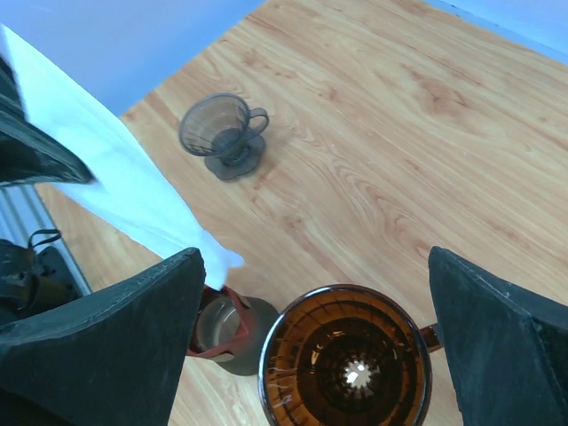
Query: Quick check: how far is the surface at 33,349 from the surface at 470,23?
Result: 69.9 centimetres.
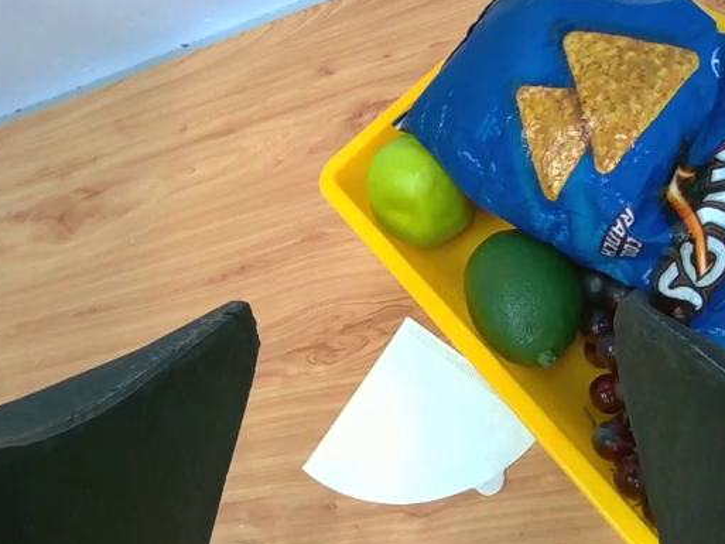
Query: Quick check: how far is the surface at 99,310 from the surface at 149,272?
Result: 5.3 centimetres.
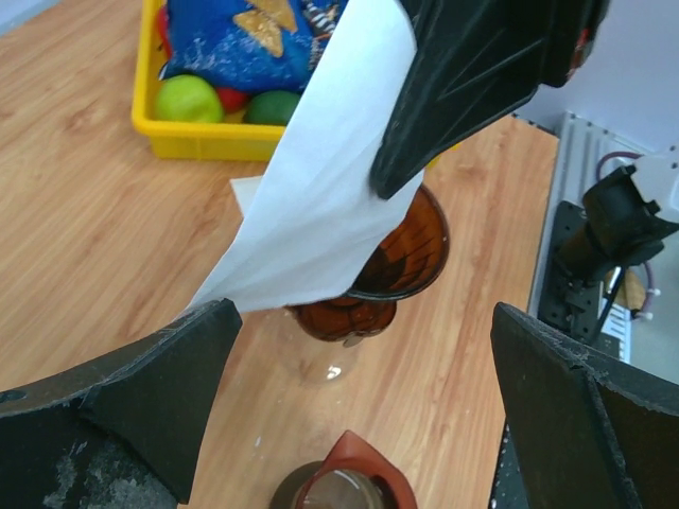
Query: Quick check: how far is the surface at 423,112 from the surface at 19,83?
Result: 57.0 centimetres.
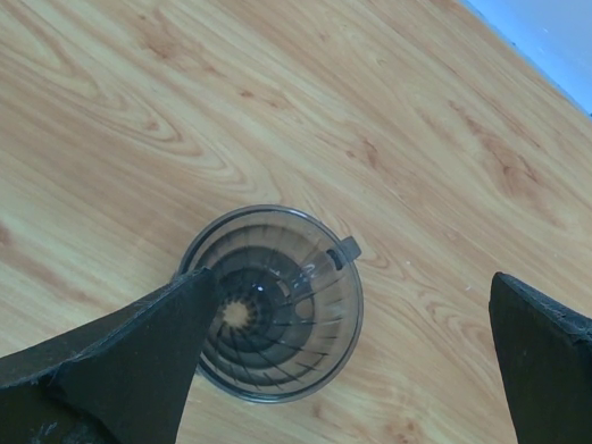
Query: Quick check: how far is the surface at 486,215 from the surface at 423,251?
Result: 8.9 centimetres.
